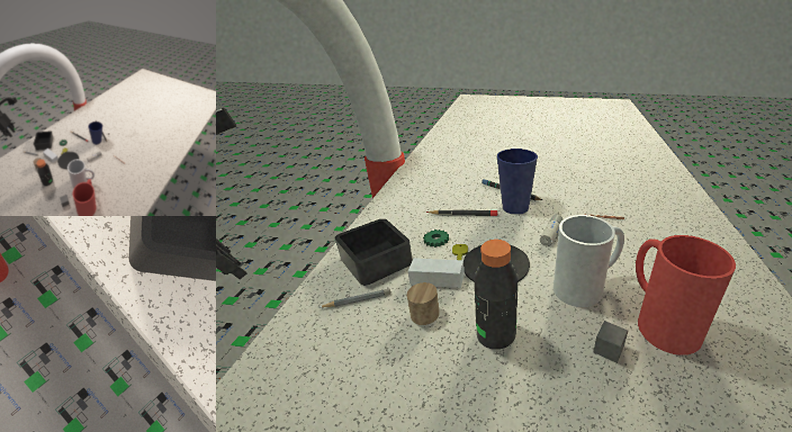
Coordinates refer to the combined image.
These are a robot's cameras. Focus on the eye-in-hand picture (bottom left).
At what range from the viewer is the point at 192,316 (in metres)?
0.214

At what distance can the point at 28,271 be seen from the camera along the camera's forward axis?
932 millimetres

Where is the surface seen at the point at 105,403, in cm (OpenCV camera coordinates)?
(-0.5, 24.9, 90.3)

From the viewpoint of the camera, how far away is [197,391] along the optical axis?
20.6cm

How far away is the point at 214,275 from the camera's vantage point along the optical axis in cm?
20.9

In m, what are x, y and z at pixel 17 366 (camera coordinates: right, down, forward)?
(-0.270, 0.126, 0.884)

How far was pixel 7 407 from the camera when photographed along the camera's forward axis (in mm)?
864

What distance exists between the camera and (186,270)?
0.203 meters

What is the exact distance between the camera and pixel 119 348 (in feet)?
3.068

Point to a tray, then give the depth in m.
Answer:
(194,218), 0.225 m

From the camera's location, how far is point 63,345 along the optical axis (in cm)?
91.2
